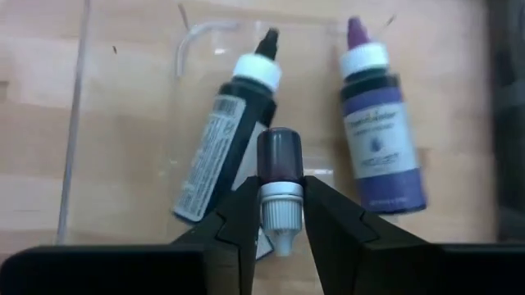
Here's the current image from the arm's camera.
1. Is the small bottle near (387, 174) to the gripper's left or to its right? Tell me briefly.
Right, that's it.
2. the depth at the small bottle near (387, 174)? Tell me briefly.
14.3 centimeters or so.
